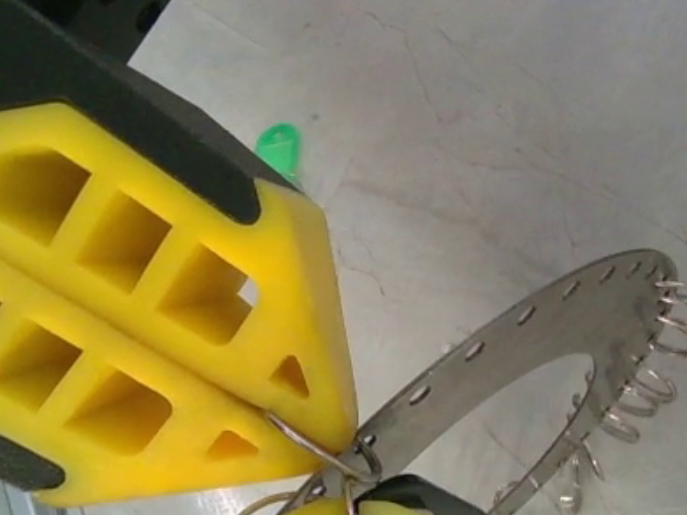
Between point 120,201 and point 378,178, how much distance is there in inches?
9.01

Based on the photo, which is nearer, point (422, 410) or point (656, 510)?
point (422, 410)

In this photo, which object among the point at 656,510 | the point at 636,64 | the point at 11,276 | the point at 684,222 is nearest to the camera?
the point at 11,276

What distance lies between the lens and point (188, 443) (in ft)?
0.29

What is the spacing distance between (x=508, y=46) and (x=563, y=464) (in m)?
0.18

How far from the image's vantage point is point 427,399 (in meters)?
0.11

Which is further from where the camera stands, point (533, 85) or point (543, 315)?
point (533, 85)

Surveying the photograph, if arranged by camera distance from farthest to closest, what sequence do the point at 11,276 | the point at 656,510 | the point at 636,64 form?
the point at 636,64, the point at 656,510, the point at 11,276

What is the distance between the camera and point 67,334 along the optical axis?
83 mm

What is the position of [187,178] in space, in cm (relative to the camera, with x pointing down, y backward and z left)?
(-0.9, -8.1, 1.8)

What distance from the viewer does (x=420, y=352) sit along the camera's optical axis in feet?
0.86

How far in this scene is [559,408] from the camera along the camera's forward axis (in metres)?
0.24

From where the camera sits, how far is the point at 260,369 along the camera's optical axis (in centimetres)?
8.8

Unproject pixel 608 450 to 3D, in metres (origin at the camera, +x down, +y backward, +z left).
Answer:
(0.064, -0.226, -0.088)

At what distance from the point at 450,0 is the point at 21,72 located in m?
0.29

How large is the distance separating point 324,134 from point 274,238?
0.813 feet

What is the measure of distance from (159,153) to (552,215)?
216 mm

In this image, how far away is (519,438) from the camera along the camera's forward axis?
0.24 meters

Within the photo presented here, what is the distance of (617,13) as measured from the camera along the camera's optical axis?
0.989 ft

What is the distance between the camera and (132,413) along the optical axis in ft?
0.31

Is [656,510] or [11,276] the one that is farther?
[656,510]

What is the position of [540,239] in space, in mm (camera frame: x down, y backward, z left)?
(-7, -267, -76)

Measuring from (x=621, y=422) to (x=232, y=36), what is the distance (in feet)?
0.91
